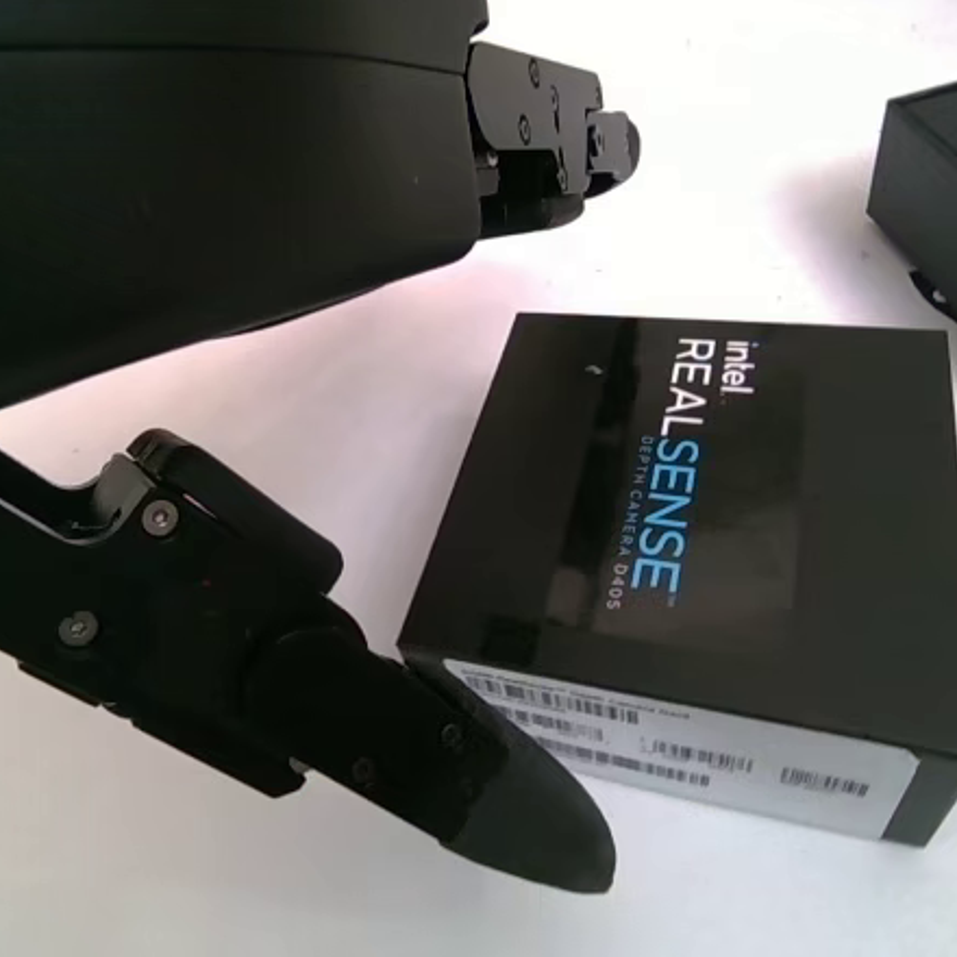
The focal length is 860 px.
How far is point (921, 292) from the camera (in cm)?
22.8
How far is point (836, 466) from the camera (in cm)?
15.6
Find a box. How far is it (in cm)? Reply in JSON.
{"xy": [694, 575], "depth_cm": 14.9}
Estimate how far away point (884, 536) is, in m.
0.14
